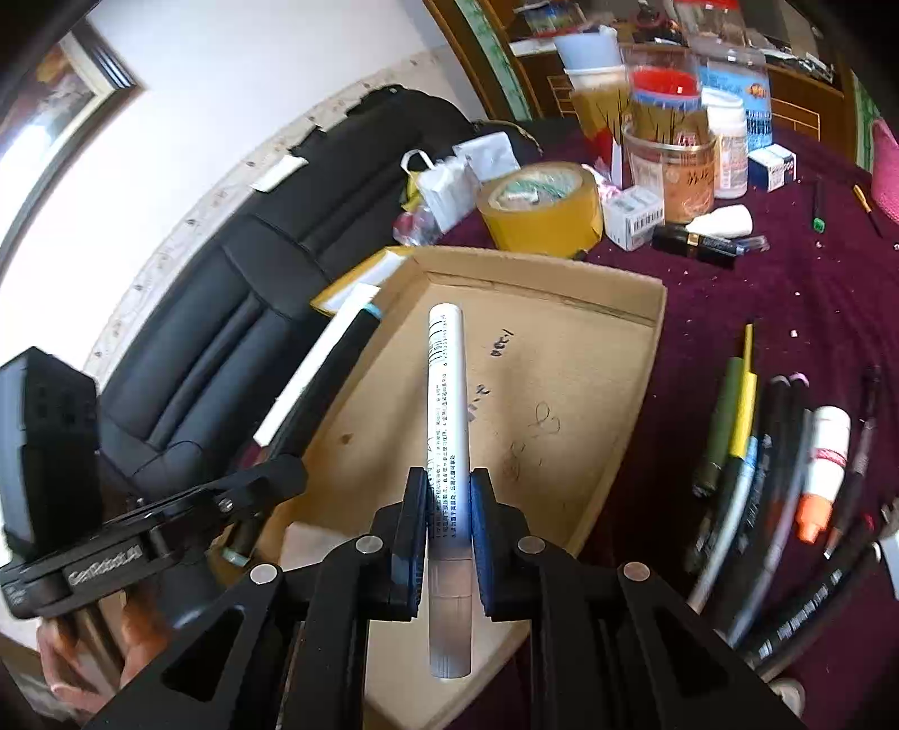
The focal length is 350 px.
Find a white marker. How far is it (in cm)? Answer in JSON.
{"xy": [448, 393], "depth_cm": 12.5}
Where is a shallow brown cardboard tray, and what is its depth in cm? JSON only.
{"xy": [554, 409], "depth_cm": 18.8}
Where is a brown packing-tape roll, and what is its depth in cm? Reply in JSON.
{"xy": [526, 211], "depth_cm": 23.7}
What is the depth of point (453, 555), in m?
0.102
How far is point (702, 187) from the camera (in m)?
0.183
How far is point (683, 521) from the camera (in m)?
0.133
